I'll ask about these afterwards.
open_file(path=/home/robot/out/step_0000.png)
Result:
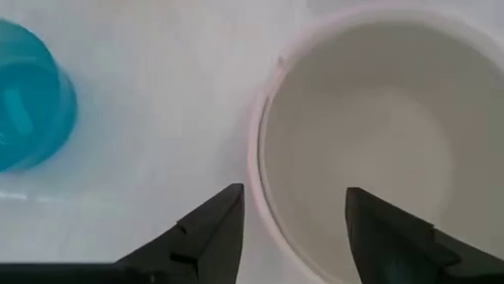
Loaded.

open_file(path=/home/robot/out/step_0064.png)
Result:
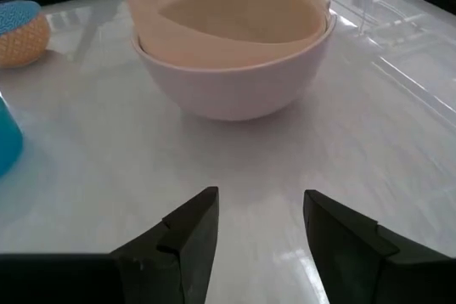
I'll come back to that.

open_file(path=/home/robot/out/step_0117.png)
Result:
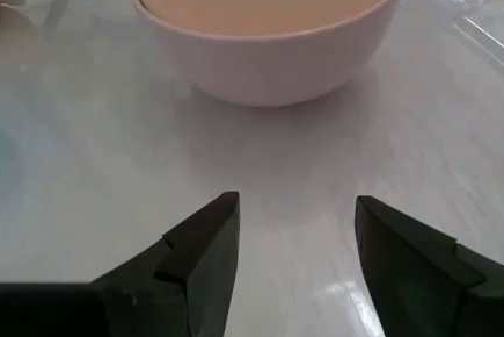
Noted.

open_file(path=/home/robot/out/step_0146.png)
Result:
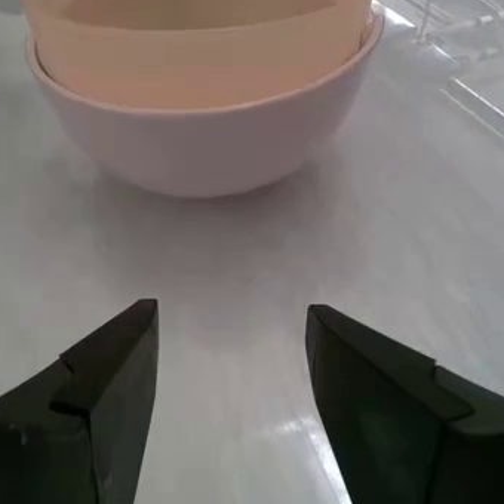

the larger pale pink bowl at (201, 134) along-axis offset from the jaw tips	11 cm
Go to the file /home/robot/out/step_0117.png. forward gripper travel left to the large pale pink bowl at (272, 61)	12 cm
